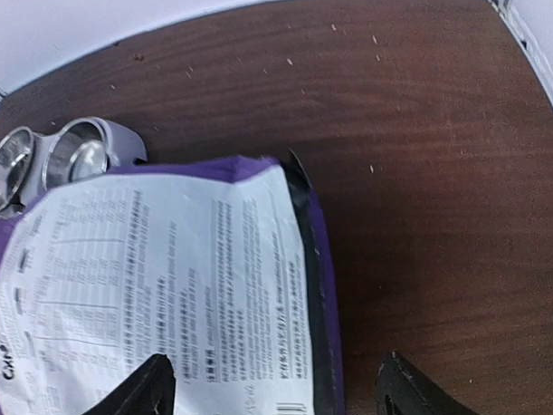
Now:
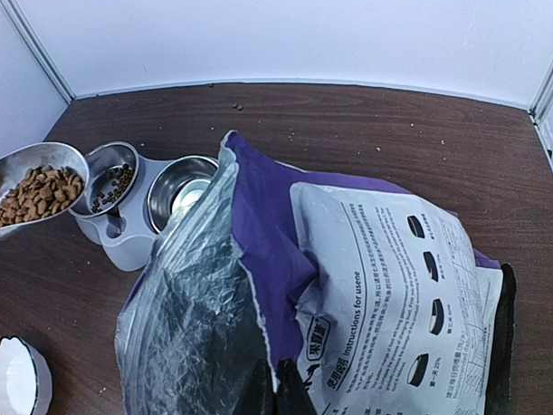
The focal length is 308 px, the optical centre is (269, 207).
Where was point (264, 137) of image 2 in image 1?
[162, 81]
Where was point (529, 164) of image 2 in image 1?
[495, 54]
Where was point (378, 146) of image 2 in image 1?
[290, 59]
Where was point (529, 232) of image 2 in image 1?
[506, 136]
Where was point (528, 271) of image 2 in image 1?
[512, 188]
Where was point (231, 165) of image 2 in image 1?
moved
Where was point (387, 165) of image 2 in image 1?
[302, 78]
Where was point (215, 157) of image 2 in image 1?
[114, 116]
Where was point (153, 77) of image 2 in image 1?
[65, 52]
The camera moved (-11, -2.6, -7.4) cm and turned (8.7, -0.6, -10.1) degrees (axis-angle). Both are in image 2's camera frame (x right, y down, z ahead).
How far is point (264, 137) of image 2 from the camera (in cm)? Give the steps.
In image 1: (162, 81)
Lens distortion: too large to triangulate
Estimated depth ~ 48.6 cm
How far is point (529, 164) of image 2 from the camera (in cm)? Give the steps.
In image 1: (495, 54)
Lens distortion: too large to triangulate
Estimated depth ~ 38.1 cm
